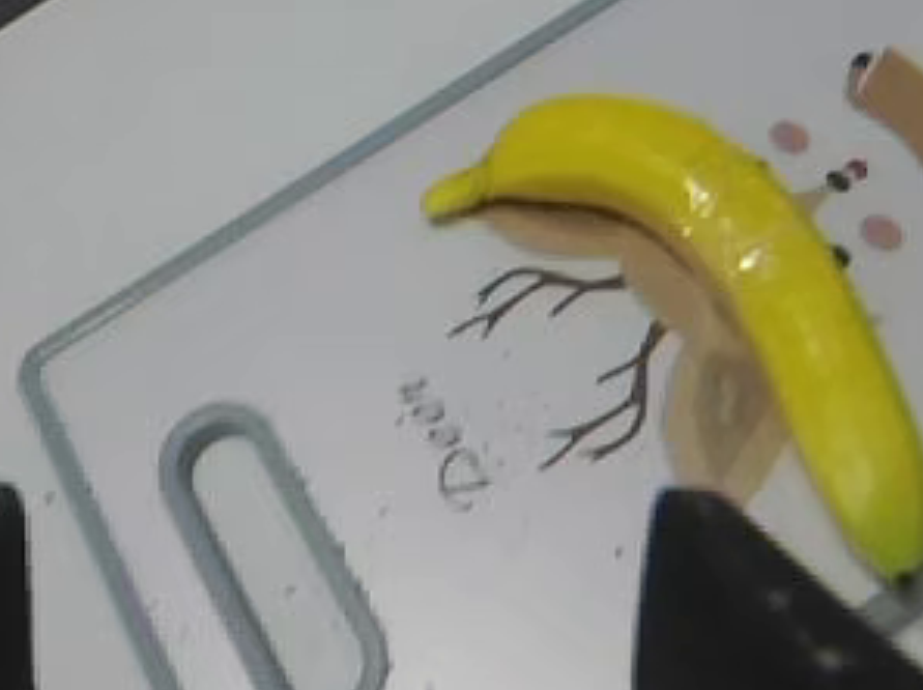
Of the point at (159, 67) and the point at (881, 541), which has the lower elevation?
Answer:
The point at (159, 67)
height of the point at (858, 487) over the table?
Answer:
~3.2 cm
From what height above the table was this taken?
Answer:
~44.5 cm
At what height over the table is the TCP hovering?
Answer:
~32.9 cm
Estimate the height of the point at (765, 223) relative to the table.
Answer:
~3.7 cm
